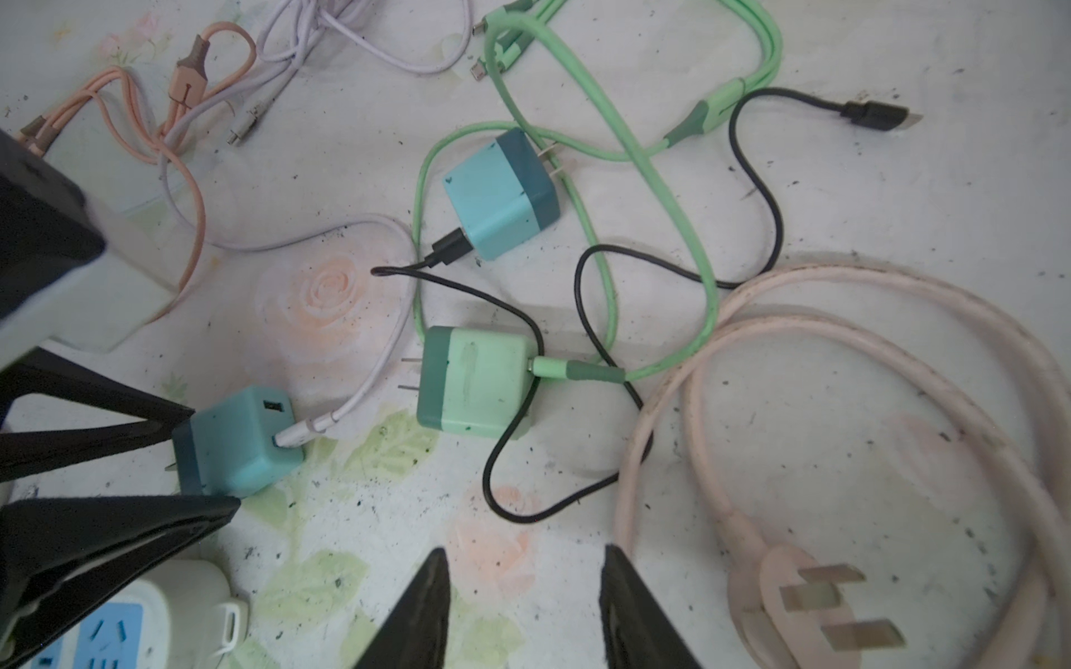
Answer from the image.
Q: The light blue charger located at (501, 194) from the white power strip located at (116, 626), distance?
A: 24.4 cm
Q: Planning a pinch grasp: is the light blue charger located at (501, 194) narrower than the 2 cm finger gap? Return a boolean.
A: false
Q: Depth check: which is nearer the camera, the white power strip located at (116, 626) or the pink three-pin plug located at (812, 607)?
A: the pink three-pin plug
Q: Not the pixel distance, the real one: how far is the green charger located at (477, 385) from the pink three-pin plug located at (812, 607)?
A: 12.7 cm
